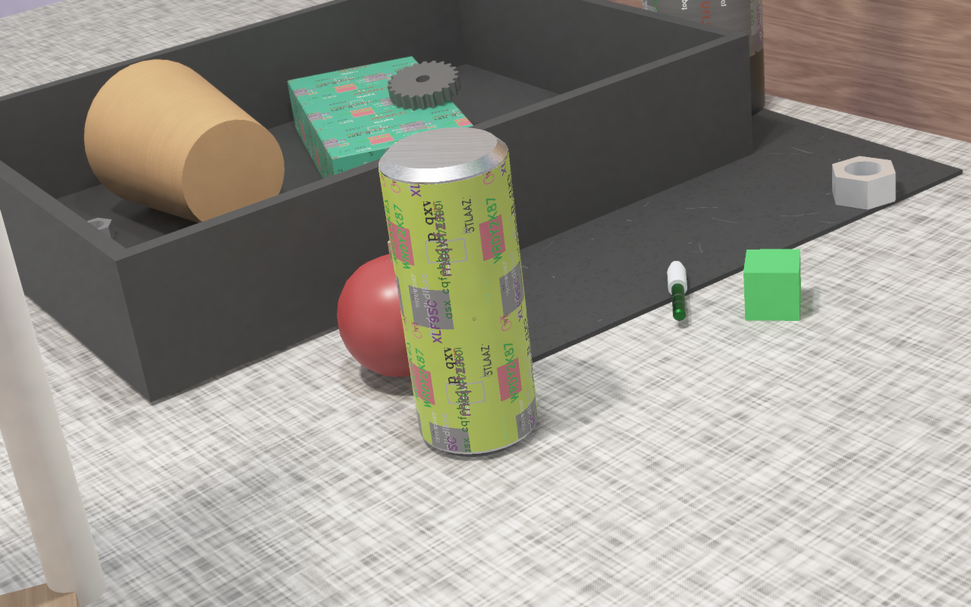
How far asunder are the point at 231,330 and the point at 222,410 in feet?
0.143

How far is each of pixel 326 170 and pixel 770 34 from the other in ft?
1.859

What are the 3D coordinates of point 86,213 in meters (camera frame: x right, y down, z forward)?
(-0.250, -0.056, 0.932)

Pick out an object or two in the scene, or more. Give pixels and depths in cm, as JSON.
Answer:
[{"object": "plug", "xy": [677, 289], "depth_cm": 73.7}, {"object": "cup", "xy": [179, 143], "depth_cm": 82.2}]

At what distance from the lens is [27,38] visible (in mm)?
1350

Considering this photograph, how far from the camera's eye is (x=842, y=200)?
82.0cm

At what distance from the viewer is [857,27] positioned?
1246 mm

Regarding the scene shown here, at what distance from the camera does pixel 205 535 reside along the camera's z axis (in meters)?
0.612

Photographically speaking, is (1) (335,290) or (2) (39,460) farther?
(1) (335,290)

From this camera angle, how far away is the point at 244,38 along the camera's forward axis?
1004 millimetres

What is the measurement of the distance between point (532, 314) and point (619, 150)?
0.455 feet

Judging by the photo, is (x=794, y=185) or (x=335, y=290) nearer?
(x=335, y=290)

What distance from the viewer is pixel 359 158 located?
874 mm

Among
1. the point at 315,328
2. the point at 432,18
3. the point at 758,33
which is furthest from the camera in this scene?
the point at 432,18

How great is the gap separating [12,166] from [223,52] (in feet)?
0.522

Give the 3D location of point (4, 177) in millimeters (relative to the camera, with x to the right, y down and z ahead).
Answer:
(-257, -67, 795)

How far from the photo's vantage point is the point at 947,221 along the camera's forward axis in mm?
796

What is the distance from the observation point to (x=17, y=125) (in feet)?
3.053
